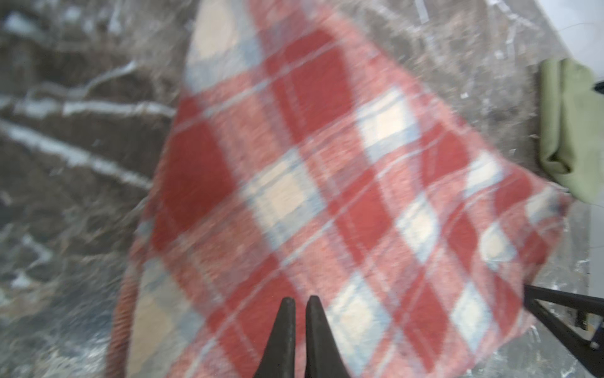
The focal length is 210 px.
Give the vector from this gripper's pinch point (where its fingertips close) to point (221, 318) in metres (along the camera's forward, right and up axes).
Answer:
(0.022, -0.042, -0.015)

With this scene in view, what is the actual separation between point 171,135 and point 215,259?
6.7 cm

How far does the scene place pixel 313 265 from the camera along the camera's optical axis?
0.138 m

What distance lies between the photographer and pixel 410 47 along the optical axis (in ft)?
0.678

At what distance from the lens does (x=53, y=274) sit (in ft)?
0.309

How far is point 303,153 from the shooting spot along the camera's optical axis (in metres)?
0.135

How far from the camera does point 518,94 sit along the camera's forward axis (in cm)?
31.8

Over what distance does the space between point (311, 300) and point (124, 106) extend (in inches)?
4.95

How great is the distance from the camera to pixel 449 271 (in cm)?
18.6

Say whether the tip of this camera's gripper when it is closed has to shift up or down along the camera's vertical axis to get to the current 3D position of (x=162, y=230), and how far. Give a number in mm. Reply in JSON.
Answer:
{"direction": "up", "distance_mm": 31}

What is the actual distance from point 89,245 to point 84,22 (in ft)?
0.324

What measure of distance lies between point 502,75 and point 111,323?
0.472 metres

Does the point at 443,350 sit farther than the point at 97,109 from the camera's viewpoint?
Yes

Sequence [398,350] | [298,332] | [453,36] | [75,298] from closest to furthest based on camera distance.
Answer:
[75,298] < [298,332] < [398,350] < [453,36]

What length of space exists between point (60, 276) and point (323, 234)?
0.435 feet

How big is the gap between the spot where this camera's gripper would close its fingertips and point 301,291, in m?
0.041

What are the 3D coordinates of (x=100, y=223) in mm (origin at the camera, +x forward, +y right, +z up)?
(102, -96, -15)

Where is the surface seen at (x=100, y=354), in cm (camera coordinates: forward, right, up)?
(10.1, -9.6, -7.4)

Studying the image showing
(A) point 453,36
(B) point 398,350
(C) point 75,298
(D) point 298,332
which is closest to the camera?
(C) point 75,298

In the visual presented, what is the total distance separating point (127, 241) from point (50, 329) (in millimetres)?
44

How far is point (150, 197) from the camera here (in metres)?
0.110

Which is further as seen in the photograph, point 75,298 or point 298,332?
point 298,332

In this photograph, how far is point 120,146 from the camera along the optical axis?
0.345 feet

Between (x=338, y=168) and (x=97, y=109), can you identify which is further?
(x=338, y=168)

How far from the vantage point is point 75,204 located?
0.321 feet

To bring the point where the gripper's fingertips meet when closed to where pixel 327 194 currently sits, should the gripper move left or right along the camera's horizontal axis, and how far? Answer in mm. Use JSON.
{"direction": "right", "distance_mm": 19}

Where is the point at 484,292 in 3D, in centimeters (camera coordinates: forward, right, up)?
(20.2, 17.7, -9.2)
